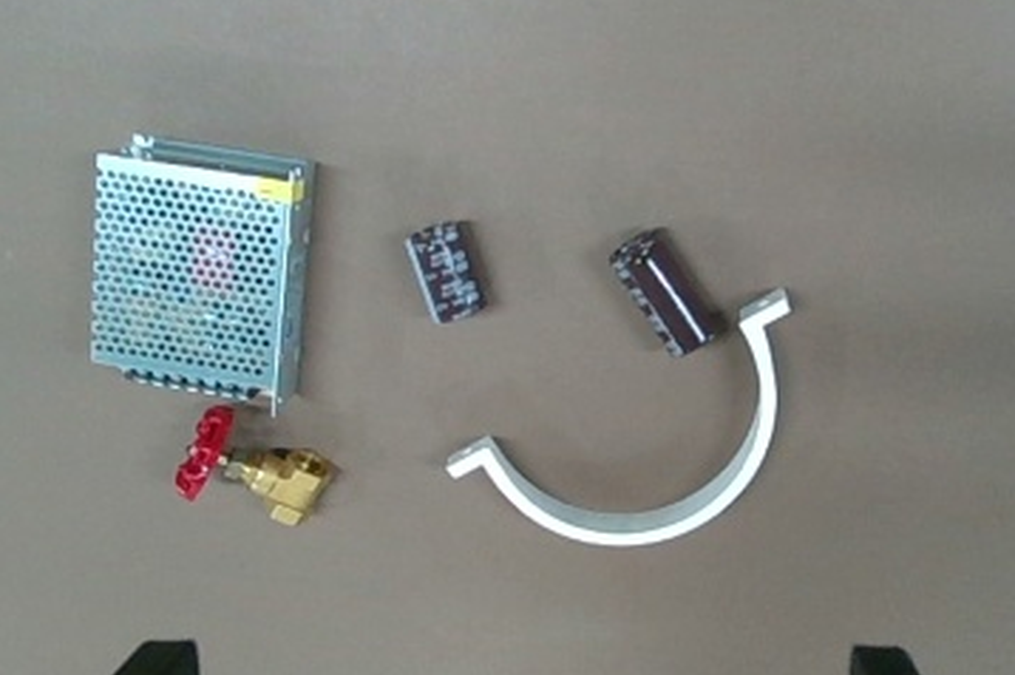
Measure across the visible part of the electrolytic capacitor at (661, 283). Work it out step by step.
Actual size ≈ 6.6 cm
Edge pixels: (629, 236), (703, 344)
Size in the image = √((703 − 629)² + (344 − 236)²) = 131 px
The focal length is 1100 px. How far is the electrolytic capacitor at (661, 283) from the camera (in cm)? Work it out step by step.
Distance from the camera = focal length × actual size / size in the image = 1100 × 6.6 / 131 = 55.4 cm
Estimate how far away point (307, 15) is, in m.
0.55
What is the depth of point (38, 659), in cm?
65.1
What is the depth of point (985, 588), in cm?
60.4
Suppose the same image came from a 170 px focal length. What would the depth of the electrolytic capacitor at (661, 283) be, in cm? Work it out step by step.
Distance from the camera = focal length × actual size / size in the image = 170 × 6.6 / 131 = 8.6 cm
